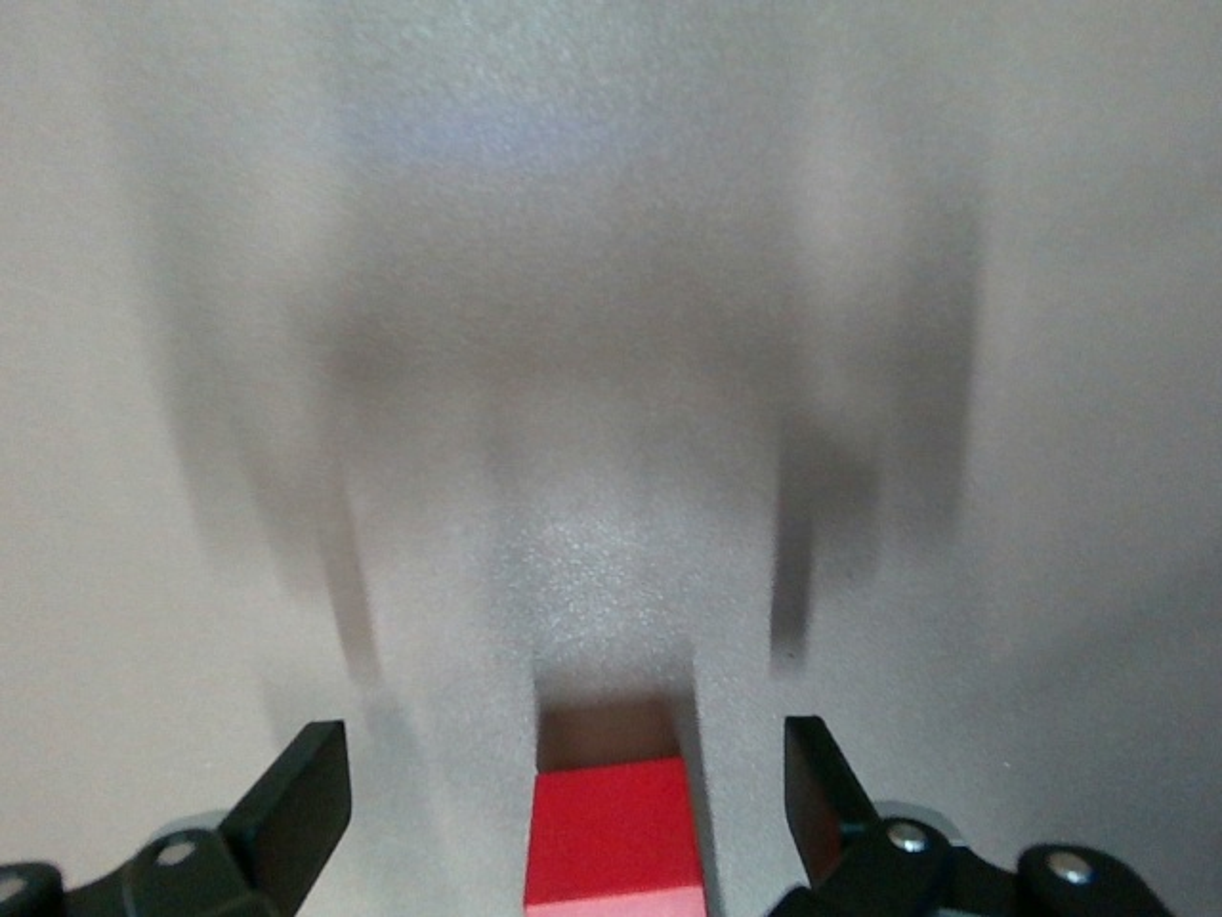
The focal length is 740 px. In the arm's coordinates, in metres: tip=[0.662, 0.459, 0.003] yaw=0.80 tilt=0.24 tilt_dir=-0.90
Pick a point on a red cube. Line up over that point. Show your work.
Red cube: at (608, 831)
Where the gripper would land: (568, 717)
Gap right in the image: about 0.010 m
Gap up in the image: about -0.010 m
Image right, in the arm's axes = (cos(yaw), sin(yaw)) = (cos(0.80), sin(0.80)) = (0.697, 0.717)
Image up, in the arm's axes = (-sin(yaw), cos(yaw)) = (-0.717, 0.697)
Move = gap right * image right + gap up * image up = 0.010 * (0.697, 0.717) + (-0.010) * (-0.717, 0.697) = (0.014, 0.000) m
New position = tip + move = (0.662, 0.459) + (0.014, 0.000) = (0.676, 0.459) m
Length of the move = sqrt(0.014^2 + 0.000^2) = 0.014 m
Lined up to begin with (within 0.02 m)? 0.014 < 0.02, so yes
